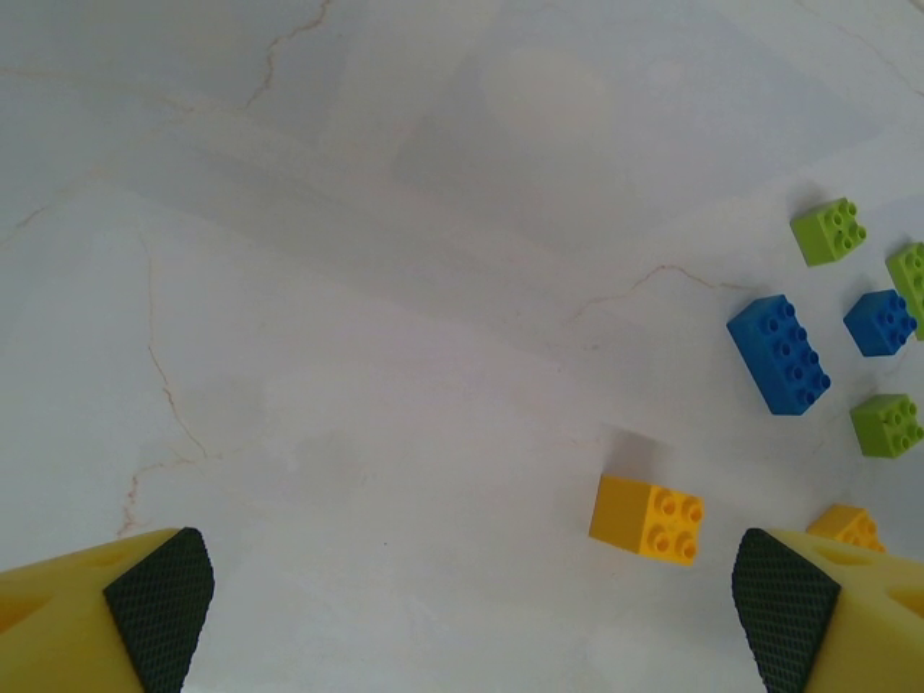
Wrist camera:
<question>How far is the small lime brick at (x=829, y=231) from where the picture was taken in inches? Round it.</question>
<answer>About 13 inches</answer>
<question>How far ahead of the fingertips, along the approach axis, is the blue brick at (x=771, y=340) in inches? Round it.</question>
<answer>About 9 inches</answer>
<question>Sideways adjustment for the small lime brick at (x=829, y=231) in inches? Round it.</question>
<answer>Right by 9 inches</answer>
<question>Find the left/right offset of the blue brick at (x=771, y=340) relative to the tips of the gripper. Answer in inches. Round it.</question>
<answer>Right by 7 inches</answer>
